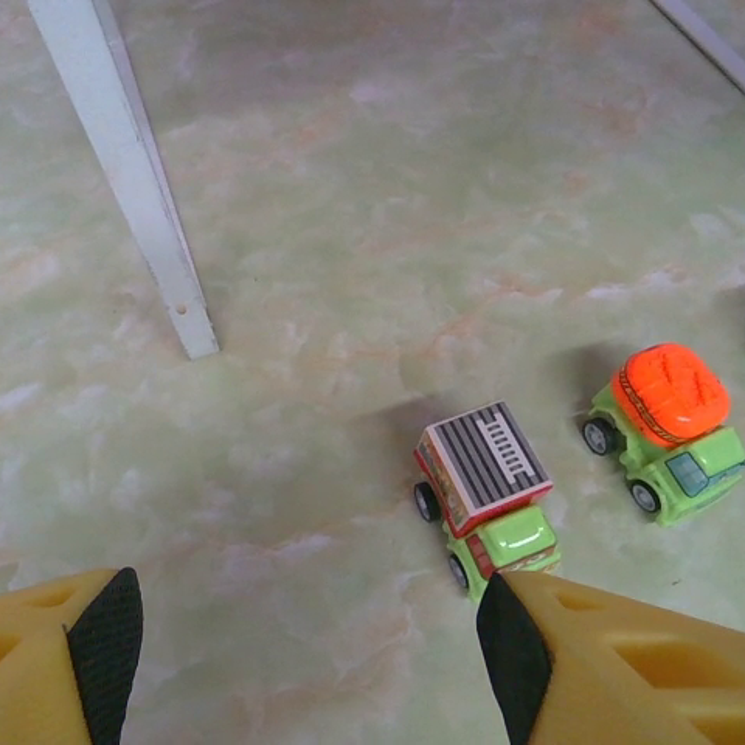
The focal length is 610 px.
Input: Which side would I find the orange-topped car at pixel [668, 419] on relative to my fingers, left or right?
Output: right
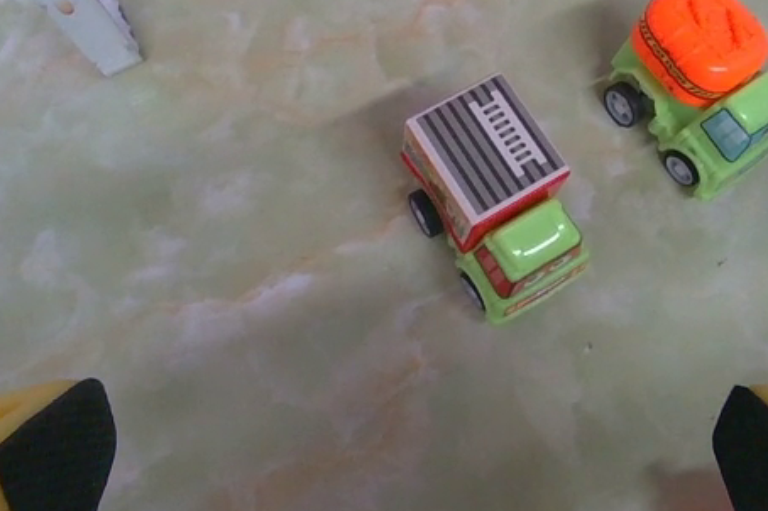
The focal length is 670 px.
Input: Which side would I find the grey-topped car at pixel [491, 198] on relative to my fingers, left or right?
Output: right
